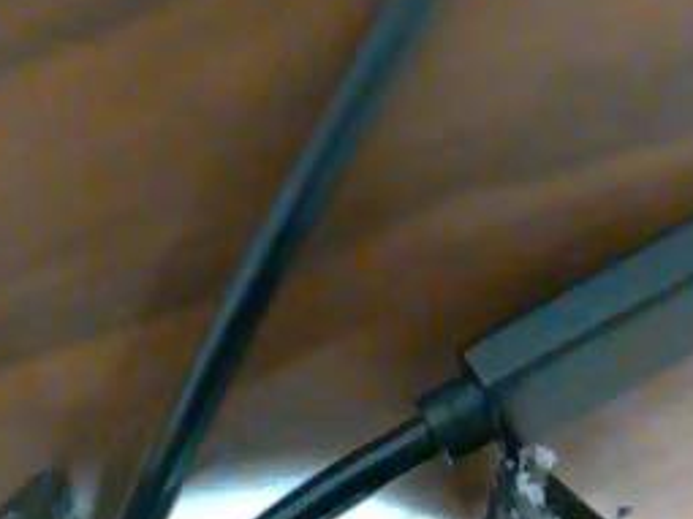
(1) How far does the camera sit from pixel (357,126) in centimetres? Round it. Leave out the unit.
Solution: 9
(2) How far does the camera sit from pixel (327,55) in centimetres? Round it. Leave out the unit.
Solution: 9
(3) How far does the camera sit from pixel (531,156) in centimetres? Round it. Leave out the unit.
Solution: 9
